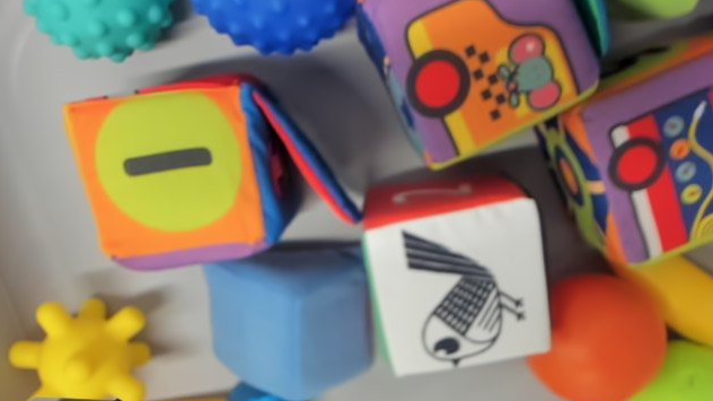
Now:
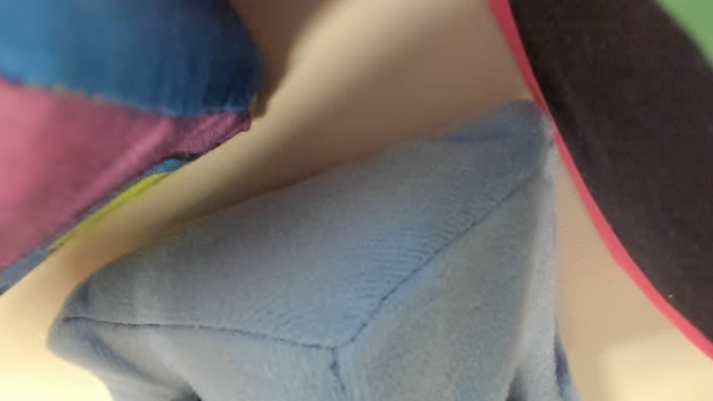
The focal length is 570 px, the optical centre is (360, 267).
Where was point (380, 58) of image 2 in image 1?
[333, 217]
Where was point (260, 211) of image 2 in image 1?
[277, 244]
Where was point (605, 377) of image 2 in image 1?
[369, 342]
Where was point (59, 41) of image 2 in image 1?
[273, 236]
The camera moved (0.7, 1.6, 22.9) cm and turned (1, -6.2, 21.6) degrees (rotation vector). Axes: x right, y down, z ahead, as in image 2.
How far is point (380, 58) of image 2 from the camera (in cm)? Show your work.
Match in image 1: (333, 217)
Lens distortion: small
With the camera's turn undone = (333, 217) rotated by (-1, 6.2, -21.6) degrees = (379, 229)
Shift in y = 229 − 58 = 171 px
Pixels from centre = 229 − 267 = -38 px
Depth = (focal length × move down − pixels from centre × move ahead) ÷ shift = (570 × 1.6 − (-38) × 22.9) ÷ 171 = (912 − (-870.2)) ÷ 171 = 1782.2 ÷ 171 = 10.4 cm
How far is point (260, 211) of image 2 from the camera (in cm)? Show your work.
Match in image 1: (277, 244)
Lens distortion: small
With the camera's turn undone = (277, 244) rotated by (-1, 6.2, -21.6) degrees = (337, 274)
Shift in x = 337 − 260 = 77 px
Pixels from centre = 337 − 360 = -23 px
Depth = (focal length × move right − pixels from centre × move ahead) ÷ shift = (570 × 0.7 − (-23) × 22.9) ÷ 77 = (399 − (-526.7)) ÷ 77 = 925.7 ÷ 77 = 12.0 cm
